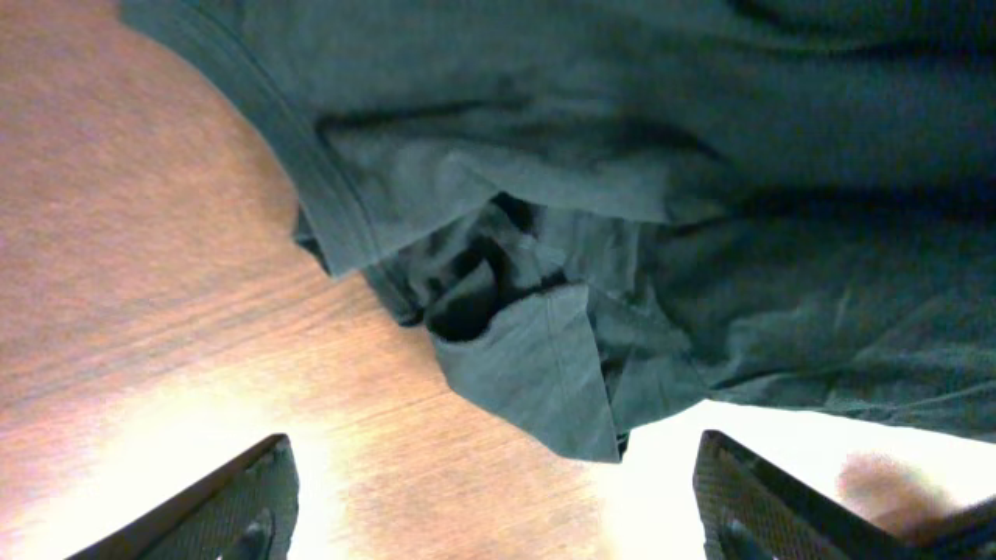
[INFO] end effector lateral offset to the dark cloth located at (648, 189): Right by 8 centimetres
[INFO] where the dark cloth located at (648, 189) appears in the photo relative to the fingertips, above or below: Above
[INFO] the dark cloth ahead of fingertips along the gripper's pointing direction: 21 centimetres
